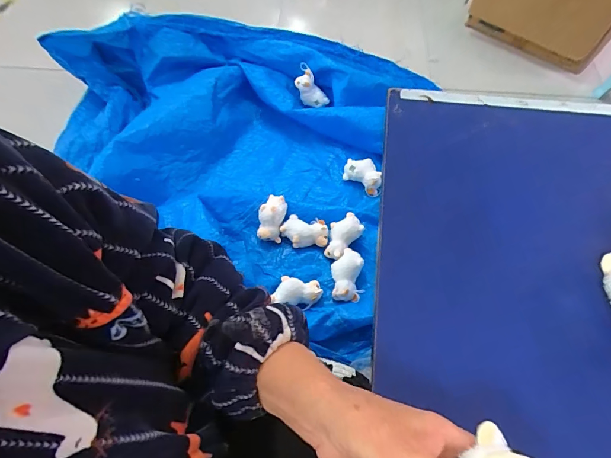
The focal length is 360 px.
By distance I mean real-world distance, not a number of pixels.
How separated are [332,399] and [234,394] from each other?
2.99 inches

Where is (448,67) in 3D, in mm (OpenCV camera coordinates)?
(599, -678, 1496)

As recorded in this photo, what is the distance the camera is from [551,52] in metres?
1.32

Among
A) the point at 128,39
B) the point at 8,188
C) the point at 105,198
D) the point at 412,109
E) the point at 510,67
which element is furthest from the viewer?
the point at 510,67

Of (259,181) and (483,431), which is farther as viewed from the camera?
(259,181)

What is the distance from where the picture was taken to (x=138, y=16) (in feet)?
3.20

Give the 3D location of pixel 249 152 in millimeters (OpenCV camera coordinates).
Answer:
(-171, -234, 1091)

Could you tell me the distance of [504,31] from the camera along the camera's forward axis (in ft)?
4.58

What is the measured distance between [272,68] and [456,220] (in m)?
0.92

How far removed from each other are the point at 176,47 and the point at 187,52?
41 mm

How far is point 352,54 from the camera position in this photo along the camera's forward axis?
3.791 feet

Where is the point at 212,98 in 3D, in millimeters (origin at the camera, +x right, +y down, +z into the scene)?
(-264, -370, 1012)

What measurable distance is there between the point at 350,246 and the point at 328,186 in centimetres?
21.5

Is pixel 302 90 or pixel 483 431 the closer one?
pixel 483 431

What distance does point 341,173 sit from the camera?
3.510 feet

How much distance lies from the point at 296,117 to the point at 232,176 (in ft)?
0.87

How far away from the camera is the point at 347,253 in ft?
2.87

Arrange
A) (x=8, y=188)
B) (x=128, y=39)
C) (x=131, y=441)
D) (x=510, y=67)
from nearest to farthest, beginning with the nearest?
(x=8, y=188)
(x=131, y=441)
(x=128, y=39)
(x=510, y=67)

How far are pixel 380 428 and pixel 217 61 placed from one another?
112.1 cm

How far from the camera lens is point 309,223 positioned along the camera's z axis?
0.94 metres

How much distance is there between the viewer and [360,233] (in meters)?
0.92

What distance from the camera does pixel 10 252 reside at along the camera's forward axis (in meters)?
0.18

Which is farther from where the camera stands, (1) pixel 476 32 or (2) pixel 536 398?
(1) pixel 476 32
